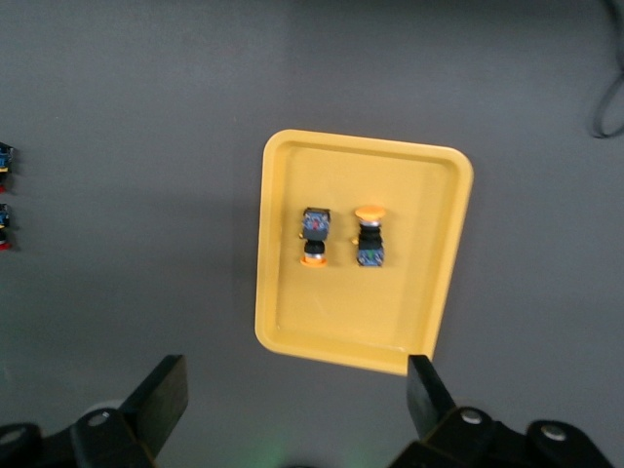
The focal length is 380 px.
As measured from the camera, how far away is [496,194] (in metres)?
0.494

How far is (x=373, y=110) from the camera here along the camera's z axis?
488 millimetres

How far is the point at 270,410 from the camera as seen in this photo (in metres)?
0.654

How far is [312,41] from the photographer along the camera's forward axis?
47.5 cm

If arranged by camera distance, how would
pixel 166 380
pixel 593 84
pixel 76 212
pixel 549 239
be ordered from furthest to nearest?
pixel 76 212 → pixel 549 239 → pixel 593 84 → pixel 166 380

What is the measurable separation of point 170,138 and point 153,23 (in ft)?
0.491

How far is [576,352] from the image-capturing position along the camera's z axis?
540 mm

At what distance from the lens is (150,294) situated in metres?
0.623

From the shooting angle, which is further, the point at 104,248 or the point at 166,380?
the point at 104,248

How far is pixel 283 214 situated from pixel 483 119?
29.0 cm

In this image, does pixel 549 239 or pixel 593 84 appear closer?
pixel 593 84

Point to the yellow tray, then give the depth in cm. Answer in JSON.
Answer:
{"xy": [342, 323], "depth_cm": 58.3}

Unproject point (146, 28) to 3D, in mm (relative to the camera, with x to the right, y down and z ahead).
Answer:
(-225, -278, 502)

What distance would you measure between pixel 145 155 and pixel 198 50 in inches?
6.64

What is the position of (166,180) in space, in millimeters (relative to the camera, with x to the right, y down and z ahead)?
(-221, -81, 560)

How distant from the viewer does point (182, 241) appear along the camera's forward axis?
1.920 ft

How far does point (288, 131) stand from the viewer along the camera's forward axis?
1.582ft

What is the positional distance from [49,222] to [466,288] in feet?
2.176
